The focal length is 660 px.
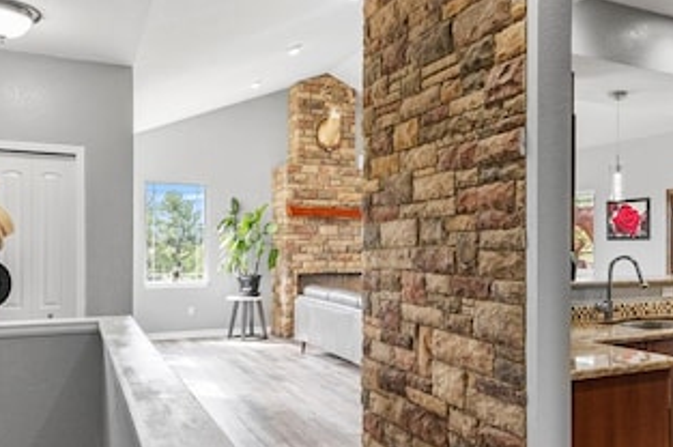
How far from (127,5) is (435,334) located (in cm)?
259

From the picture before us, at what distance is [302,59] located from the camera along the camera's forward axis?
707 cm

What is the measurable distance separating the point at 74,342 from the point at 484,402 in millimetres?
2021

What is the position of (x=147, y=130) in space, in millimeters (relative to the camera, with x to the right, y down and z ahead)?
(-2471, -1232, 9011)

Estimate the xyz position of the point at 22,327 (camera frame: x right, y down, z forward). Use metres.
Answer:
(-1.46, 0.49, 3.24)

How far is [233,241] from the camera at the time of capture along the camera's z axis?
30.0ft

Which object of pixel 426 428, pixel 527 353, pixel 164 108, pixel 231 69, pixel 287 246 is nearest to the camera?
pixel 527 353

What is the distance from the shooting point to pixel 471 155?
2.51m

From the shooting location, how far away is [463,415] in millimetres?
2549

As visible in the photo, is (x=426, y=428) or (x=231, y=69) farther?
(x=231, y=69)

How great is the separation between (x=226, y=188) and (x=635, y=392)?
7.64 m

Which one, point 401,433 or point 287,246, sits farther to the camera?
point 287,246

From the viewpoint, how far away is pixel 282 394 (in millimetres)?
5904

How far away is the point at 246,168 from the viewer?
9.67m

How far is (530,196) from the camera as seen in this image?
2.18 m

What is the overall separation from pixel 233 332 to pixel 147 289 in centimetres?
129

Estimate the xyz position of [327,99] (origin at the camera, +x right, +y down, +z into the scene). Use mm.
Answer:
(-97, -1750, 9460)

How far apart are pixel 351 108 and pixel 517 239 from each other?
7581 mm

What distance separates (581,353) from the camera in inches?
107

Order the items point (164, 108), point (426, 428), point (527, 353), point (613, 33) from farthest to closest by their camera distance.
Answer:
point (164, 108) > point (613, 33) > point (426, 428) > point (527, 353)

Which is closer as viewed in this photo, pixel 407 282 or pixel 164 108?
pixel 407 282

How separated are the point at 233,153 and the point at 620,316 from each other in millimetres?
6711

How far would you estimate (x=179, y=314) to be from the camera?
30.4 ft
